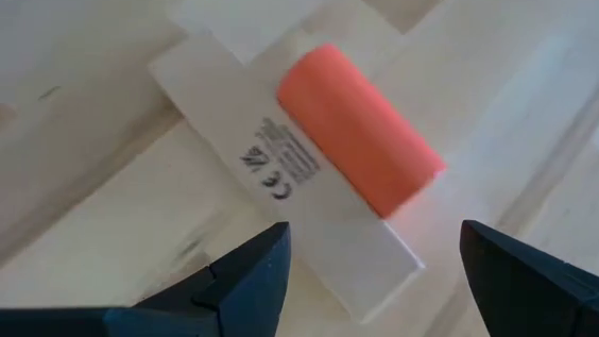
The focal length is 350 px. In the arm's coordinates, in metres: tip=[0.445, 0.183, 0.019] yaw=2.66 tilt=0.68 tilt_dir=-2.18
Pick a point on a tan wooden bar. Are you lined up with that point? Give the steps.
Tan wooden bar: pixel (284, 178)
Going straight down, the gripper lands at: (371, 240)
Offset right in the picture ≈ -0.033 m
Offset up in the picture ≈ 0.021 m
Picture right, in the arm's axes = (cos(yaw), sin(yaw)) = (cos(2.66), sin(2.66)) = (-0.886, 0.463)
Picture up, in the arm's axes = (-sin(yaw), cos(yaw)) = (-0.463, -0.886)
Move = offset right × picture right + offset up × picture up = -0.033 × (-0.886, 0.463) + 0.021 × (-0.463, -0.886) = (0.020, -0.034) m
New position = tip + move = (0.445, 0.183) + (0.020, -0.034) = (0.465, 0.149) m
Length of the move = √(0.020² + (-0.034)²) = 0.039 m
Lined up (within 0.02 m)? 0.039 ≥ 0.02, so no
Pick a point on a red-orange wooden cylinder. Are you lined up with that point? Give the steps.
Red-orange wooden cylinder: pixel (359, 128)
Going straight down, the gripper lands at: (371, 240)
Offset right in the picture ≈ -0.006 m
Offset up in the picture ≈ 0.037 m
Picture right, in the arm's axes = (cos(yaw), sin(yaw)) = (cos(2.66), sin(2.66)) = (-0.886, 0.463)
Picture up, in the arm's axes = (-sin(yaw), cos(yaw)) = (-0.463, -0.886)
Move = offset right × picture right + offset up × picture up = -0.006 × (-0.886, 0.463) + 0.037 × (-0.463, -0.886) = (-0.012, -0.036) m
New position = tip + move = (0.445, 0.183) + (-0.012, -0.036) = (0.433, 0.147) m
Length of the move = √((-0.012)² + (-0.036)²) = 0.038 m
Lined up (within 0.02 m)? 0.038 ≥ 0.02, so no
